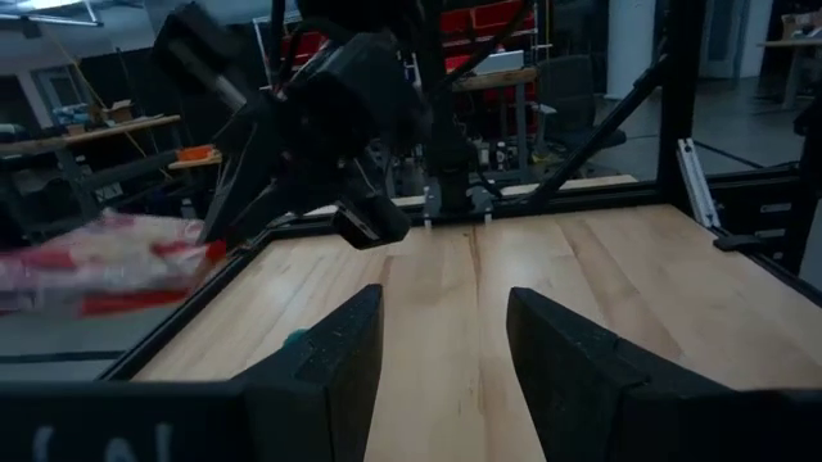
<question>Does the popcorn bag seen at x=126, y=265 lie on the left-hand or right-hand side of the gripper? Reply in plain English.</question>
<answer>For alignment with the popcorn bag seen at x=126, y=265, the direction of travel is left.</answer>
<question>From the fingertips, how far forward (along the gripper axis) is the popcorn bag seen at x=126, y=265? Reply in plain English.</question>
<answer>Looking down the gripper's axis, the fingertips are behind the popcorn bag seen at x=126, y=265 by 6.4 centimeters.</answer>
